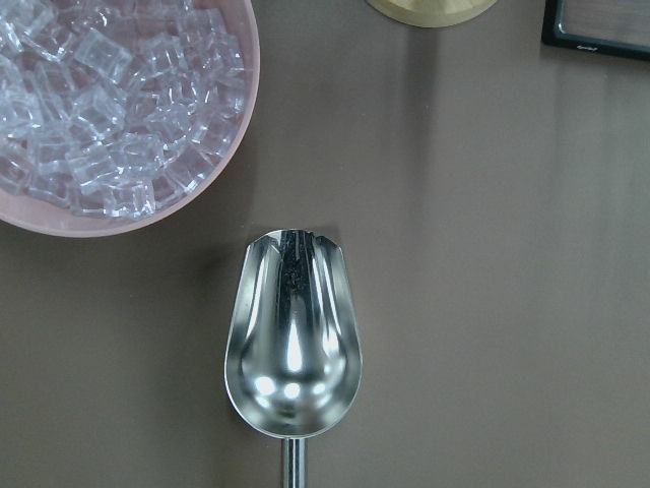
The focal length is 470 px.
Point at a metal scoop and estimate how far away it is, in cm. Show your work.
Pixel: (295, 351)
Opposite edges: (225, 358), (361, 358)
Size in pixels = 361 - 225 = 136 px
Actual size ≈ 9.6 cm
Depth = focal length * actual size / size in pixels = 470 * 9.6 / 136 = 33.2 cm
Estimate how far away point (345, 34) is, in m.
0.362
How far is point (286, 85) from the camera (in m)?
0.361
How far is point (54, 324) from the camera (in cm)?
35.7
